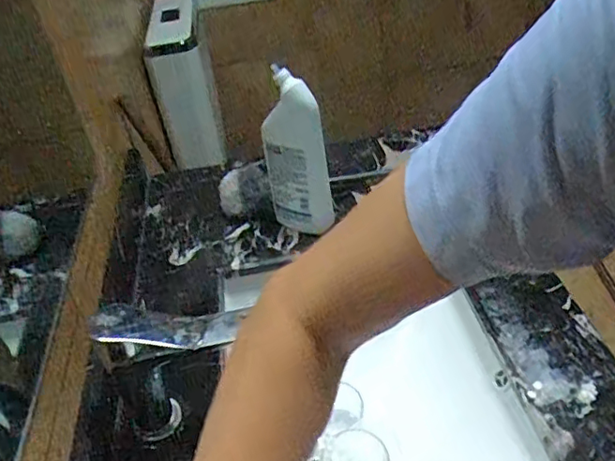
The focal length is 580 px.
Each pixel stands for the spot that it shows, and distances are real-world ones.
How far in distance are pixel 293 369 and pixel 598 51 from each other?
22.9 centimetres

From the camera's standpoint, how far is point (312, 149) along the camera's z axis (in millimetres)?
727

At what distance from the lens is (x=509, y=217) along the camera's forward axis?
0.267 meters

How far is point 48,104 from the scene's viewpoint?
65.3cm

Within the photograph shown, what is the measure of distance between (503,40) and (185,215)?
2.003 ft

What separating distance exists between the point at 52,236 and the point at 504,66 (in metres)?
0.717

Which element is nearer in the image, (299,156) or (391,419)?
(391,419)

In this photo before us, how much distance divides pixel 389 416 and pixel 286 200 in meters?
0.300

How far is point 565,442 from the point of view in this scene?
0.534m

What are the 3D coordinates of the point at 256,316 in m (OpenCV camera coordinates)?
(-0.032, 0.054, 0.366)

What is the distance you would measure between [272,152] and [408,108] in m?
0.317

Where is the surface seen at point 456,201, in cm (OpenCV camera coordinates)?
(7.1, -1.4, 27.9)

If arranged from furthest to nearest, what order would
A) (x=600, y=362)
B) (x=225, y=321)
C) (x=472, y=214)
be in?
1. (x=600, y=362)
2. (x=225, y=321)
3. (x=472, y=214)

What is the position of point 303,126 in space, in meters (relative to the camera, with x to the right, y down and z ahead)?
(-0.005, -0.128, 0.709)

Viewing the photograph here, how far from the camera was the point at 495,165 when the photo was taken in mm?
263

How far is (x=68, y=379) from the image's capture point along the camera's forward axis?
0.531 meters

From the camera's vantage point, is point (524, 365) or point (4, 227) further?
point (4, 227)

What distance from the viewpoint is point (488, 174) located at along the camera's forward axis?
0.266 metres

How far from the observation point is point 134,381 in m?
0.558

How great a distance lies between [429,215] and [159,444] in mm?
410

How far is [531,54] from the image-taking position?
25.3 cm

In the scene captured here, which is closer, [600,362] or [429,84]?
[600,362]

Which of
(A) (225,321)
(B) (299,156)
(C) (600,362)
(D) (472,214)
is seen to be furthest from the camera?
(B) (299,156)
